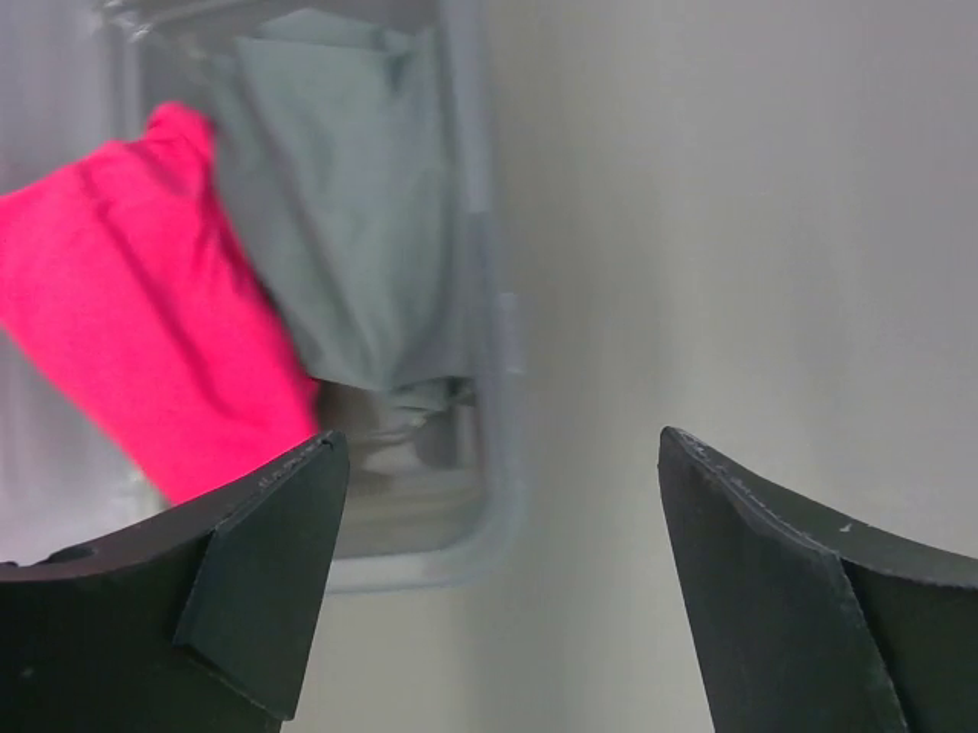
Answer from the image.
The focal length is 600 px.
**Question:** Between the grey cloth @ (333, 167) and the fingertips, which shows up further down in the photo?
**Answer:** the fingertips

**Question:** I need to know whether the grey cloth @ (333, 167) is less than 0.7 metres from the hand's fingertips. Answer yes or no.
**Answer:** yes

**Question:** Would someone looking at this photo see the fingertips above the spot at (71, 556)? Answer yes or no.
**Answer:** yes

